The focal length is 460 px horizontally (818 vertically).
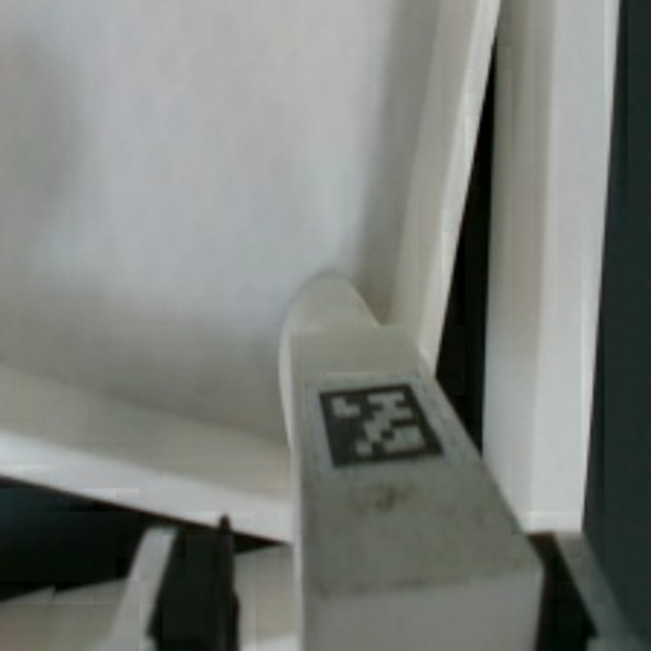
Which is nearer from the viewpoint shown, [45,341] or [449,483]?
[449,483]

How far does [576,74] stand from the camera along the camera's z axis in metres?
0.130

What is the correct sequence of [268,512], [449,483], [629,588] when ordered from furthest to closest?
[629,588] → [268,512] → [449,483]

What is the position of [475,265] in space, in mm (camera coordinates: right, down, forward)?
(51, -11, 162)

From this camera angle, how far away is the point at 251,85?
139 mm

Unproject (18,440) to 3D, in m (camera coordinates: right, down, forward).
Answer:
(-0.077, 0.017, 0.113)

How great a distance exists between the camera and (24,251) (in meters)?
0.132

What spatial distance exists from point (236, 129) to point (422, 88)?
6.0cm

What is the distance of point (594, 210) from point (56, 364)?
162mm

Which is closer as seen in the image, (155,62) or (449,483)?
(449,483)

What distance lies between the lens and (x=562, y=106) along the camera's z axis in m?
0.130

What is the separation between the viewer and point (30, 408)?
0.406 feet

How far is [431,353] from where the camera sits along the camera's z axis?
0.430 feet

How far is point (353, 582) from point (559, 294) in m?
0.103

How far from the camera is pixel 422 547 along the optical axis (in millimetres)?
65

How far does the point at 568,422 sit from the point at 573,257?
0.030 metres

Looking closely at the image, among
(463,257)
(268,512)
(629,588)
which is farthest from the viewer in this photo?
(629,588)

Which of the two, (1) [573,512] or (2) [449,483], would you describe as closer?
(2) [449,483]

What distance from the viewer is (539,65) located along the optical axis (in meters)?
0.130

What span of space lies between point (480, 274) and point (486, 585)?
11.0 centimetres

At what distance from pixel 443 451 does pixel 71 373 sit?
11.4cm

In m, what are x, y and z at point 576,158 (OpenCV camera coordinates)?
(0.071, -0.026, 0.133)

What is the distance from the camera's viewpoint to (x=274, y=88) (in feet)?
0.461
